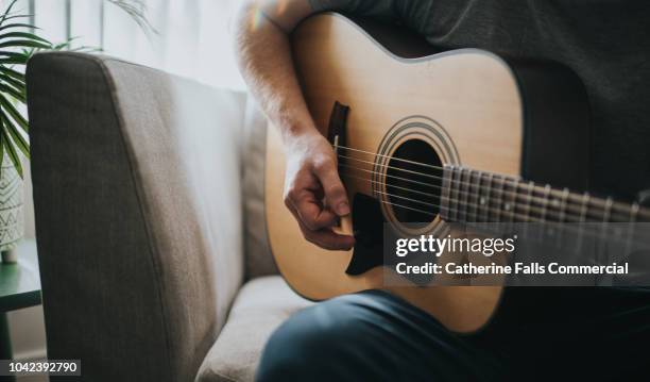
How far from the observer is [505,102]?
592 mm

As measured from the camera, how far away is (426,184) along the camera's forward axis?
2.19 feet

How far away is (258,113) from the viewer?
4.58 feet

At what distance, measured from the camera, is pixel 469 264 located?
25.0 inches

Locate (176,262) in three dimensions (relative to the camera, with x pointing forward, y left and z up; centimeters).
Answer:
(72, 23, -11)

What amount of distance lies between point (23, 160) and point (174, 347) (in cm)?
96

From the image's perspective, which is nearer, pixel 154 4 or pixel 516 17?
pixel 516 17

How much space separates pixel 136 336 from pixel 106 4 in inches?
43.5

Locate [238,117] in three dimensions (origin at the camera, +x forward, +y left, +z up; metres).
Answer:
(1.33, 0.25, 0.21)

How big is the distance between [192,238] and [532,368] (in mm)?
555

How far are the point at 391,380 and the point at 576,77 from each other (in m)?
0.47

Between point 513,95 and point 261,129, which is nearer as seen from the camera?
point 513,95

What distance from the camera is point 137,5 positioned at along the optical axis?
4.68 feet

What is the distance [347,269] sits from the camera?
0.88 m

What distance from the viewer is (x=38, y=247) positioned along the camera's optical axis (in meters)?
0.72

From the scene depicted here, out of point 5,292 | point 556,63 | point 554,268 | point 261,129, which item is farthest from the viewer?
point 261,129

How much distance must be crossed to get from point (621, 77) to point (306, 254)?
0.63m

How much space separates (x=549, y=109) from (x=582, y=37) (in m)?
0.19

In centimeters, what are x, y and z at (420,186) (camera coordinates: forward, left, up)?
(73, -15, 1)

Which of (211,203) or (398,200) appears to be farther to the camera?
(211,203)

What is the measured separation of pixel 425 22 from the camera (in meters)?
0.90

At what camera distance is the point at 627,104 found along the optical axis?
65cm

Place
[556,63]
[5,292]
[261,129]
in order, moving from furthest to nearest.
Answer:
1. [261,129]
2. [5,292]
3. [556,63]
